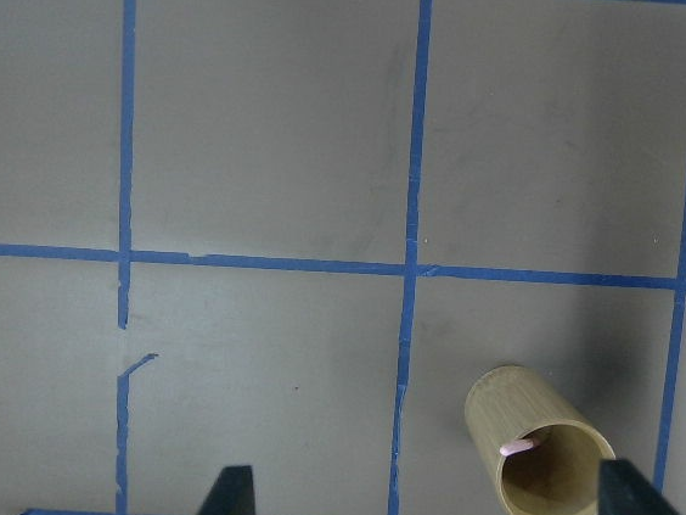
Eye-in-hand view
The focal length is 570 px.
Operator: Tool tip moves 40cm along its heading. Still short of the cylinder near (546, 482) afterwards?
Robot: no
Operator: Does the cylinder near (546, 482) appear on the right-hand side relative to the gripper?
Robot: yes
